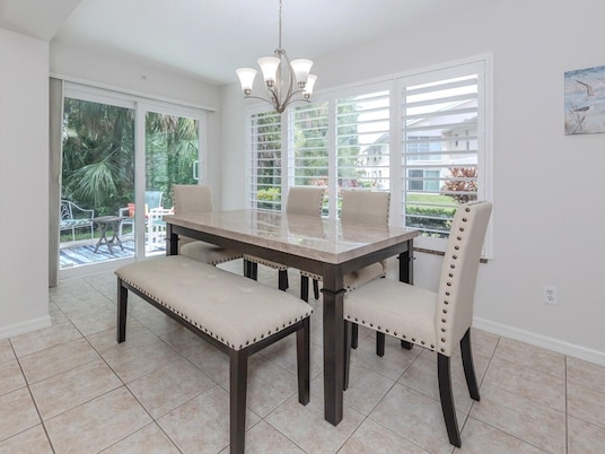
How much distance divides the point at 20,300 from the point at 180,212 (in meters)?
1.27

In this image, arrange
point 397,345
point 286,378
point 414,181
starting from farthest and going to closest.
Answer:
point 414,181
point 397,345
point 286,378

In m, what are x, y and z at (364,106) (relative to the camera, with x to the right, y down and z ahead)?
(0.55, -1.08, 3.05)

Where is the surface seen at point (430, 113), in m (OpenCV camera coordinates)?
(1.00, -0.89, 2.65)

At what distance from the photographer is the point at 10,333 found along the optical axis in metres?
2.24

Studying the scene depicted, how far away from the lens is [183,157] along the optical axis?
4.37 metres

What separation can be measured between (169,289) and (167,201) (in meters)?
2.78

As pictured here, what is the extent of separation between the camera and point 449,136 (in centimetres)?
257

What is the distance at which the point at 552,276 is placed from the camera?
2.26 meters

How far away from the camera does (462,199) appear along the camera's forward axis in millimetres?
2544

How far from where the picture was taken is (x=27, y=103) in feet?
7.22

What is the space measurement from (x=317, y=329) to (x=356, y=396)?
0.78m

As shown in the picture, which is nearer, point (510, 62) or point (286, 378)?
point (286, 378)

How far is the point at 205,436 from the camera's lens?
143 centimetres

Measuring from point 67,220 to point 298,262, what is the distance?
10.0ft

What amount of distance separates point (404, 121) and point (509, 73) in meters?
0.76

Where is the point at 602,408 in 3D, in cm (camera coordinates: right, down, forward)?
(145, 88, 167)

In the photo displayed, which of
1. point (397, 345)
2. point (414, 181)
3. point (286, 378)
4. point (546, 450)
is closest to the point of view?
point (546, 450)

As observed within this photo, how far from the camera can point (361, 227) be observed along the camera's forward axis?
7.10 feet

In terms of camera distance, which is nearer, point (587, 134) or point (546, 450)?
point (546, 450)

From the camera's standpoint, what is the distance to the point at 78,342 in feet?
7.21

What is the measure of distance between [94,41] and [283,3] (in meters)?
1.94
